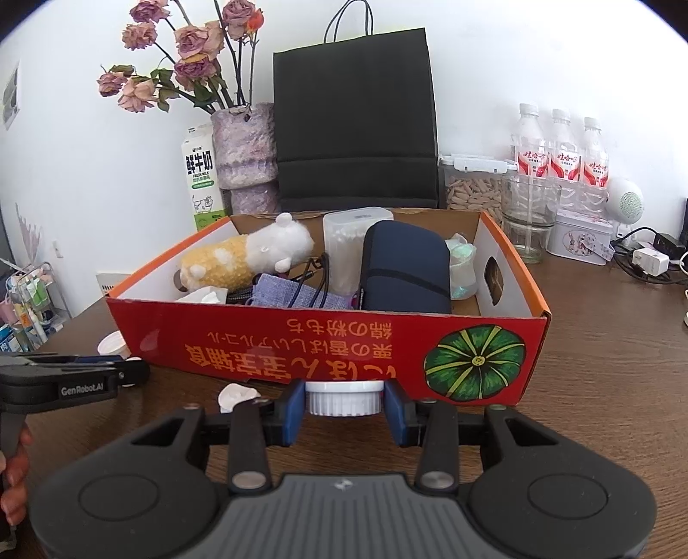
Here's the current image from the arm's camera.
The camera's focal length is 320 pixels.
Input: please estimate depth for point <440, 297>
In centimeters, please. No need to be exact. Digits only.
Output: 22
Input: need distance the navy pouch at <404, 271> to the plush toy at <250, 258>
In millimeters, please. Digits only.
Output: 157
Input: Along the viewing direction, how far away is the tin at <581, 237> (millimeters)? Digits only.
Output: 360
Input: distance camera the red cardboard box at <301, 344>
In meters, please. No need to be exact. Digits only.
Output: 0.19
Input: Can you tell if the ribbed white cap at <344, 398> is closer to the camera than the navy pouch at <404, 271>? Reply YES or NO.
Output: YES
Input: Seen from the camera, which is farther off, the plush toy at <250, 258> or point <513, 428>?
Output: plush toy at <250, 258>
